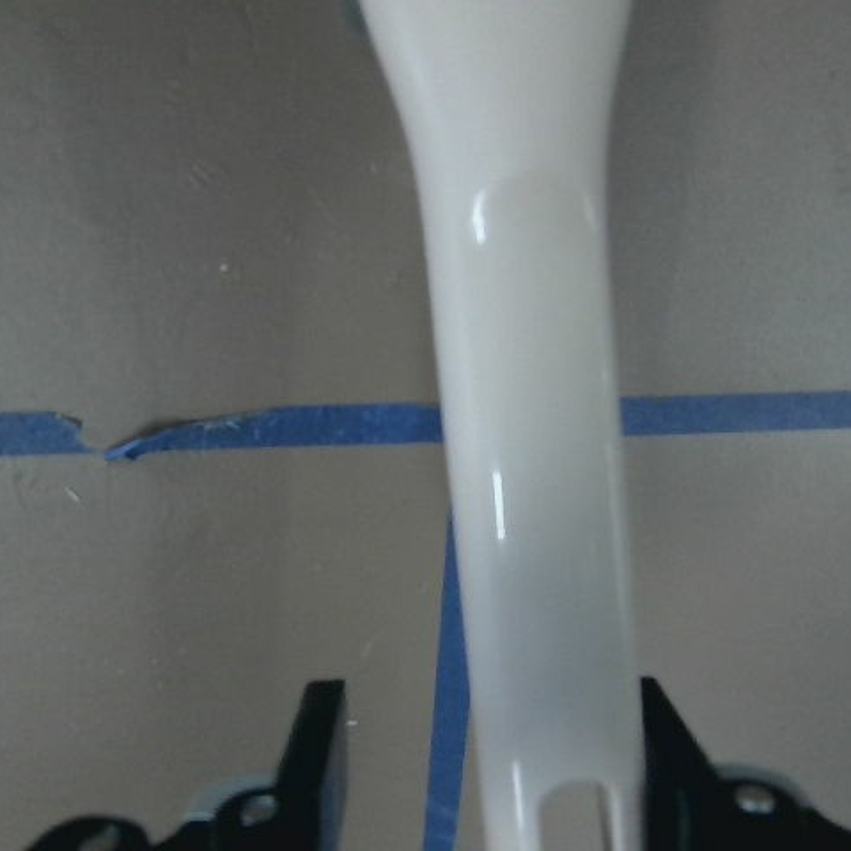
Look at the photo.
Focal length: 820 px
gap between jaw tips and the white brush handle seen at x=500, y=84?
11.7 centimetres
